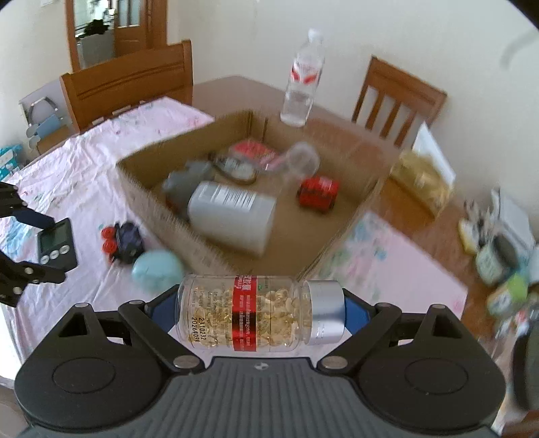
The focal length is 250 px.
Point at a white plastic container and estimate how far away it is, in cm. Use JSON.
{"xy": [234, 216], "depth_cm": 23.7}
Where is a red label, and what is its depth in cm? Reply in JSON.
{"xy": [244, 295], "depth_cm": 11.1}
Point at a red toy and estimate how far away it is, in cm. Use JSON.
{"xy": [317, 193], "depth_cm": 32.5}
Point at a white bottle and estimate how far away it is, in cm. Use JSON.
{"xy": [307, 64], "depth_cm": 40.7}
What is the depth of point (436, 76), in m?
0.745
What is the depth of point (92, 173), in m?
0.350
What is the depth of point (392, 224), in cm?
37.0
